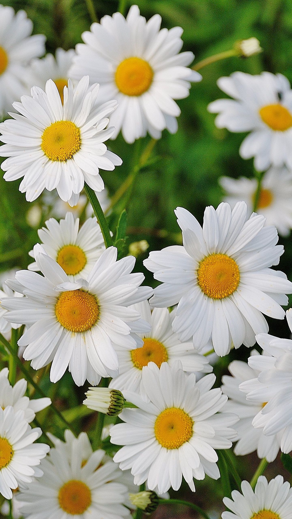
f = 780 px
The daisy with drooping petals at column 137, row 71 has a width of 1.6 in.
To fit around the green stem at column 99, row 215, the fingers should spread 0.1 in.
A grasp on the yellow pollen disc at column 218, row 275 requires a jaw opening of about 0.6 in.
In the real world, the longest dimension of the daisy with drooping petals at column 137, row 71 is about 2.3 in.
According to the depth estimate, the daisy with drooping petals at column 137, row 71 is 13.9 in from the camera.
